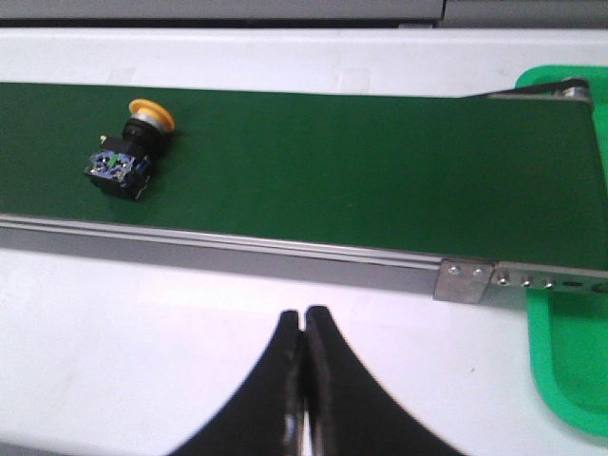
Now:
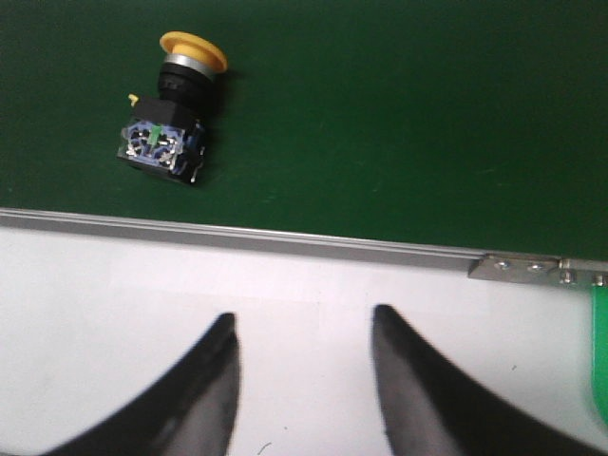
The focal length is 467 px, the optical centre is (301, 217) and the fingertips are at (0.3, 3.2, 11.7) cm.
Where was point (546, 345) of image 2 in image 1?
[497, 352]
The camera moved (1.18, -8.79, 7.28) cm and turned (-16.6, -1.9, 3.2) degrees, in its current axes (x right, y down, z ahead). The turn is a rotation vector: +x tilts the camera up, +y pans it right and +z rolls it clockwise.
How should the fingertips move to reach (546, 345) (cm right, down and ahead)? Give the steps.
Same point in image 1: (497, 352)
Lens distortion: small
Without the rotation = (497, 352) rotated by (16.6, 1.9, -3.2) degrees = (511, 203)
Shift in y = 203 − 345 = -142 px
Pixels from centre = 203 − 217 = -14 px
Depth = (focal length × move down − pixels from centre × move ahead) / shift = (467 × (-8.79) − (-14) × 7.28) / (-142) = (-4104.93 − (-101.92)) / (-142) = -4003.01 / (-142) = 28.2 cm
Right of the camera = (x − centre x) × depth / focal length = (546 − 301) × 28.2 / 467 = 14.8 cm
Down from the camera = (y − centre y) × depth / focal length = (345 − 217) × 28.2 / 467 = 7.7 cm
Offset = (right, down, depth) − fingertips = (14.8, 7.7, 28.2) − (0.3, 3.2, 11.7) = (14.5, 4.5, 16.5) cm
Would closing now pinch that exact spot? no
